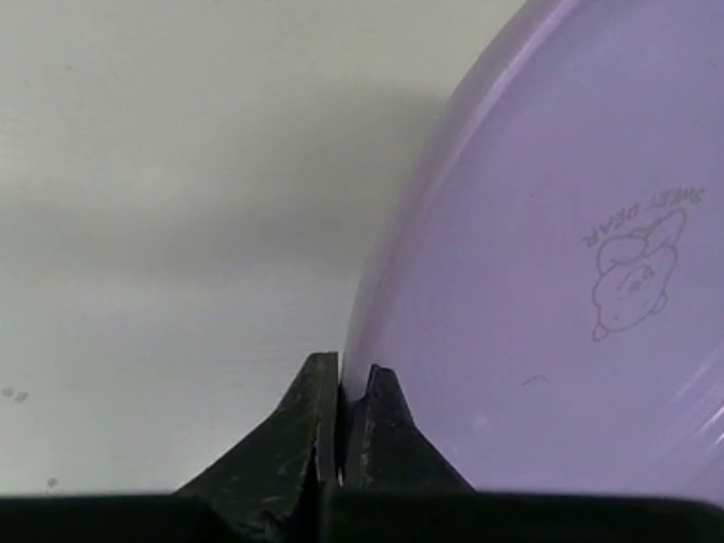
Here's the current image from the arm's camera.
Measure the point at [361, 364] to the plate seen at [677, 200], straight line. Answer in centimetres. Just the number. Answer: 9.8
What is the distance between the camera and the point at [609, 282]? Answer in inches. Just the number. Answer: 7.1
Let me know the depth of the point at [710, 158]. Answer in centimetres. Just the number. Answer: 17.9
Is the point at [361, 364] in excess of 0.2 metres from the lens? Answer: no
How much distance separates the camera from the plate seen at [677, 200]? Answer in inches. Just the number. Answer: 7.1
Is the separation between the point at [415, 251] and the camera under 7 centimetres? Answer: no
